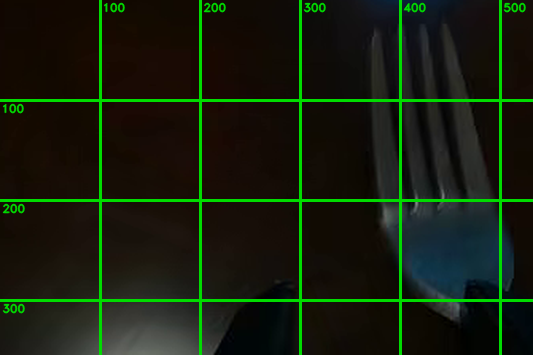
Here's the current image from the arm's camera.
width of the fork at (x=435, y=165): 2.2 cm
